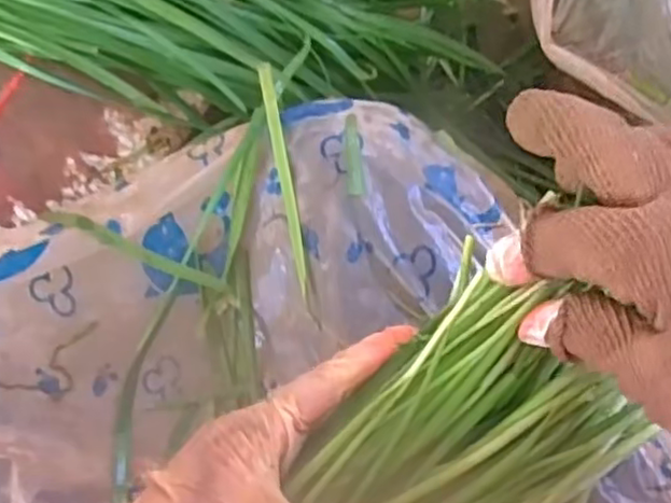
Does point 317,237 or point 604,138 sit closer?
point 604,138

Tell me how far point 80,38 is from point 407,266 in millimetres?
296

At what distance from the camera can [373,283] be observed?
358 mm

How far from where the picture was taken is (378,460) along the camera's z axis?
0.27 metres

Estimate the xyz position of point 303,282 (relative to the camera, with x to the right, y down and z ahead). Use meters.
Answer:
(-0.016, 0.018, 0.369)

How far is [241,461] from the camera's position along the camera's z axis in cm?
25.5

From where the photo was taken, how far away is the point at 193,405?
39.8 cm

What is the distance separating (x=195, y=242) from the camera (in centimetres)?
39.7

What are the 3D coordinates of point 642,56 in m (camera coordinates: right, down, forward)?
(0.196, -0.120, 0.475)

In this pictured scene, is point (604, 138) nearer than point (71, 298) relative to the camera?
Yes

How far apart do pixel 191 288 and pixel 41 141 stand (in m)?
0.22

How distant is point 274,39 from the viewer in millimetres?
507

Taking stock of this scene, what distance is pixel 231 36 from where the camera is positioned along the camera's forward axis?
50.8 centimetres

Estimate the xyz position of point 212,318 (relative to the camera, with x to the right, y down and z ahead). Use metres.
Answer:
(-0.068, 0.039, 0.402)

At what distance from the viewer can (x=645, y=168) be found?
0.23 m

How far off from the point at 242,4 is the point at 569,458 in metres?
0.37

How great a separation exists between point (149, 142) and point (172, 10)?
0.293ft

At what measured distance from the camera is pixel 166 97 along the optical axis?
21.12 inches

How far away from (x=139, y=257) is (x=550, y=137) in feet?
0.72

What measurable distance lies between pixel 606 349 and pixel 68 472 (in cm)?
27.2
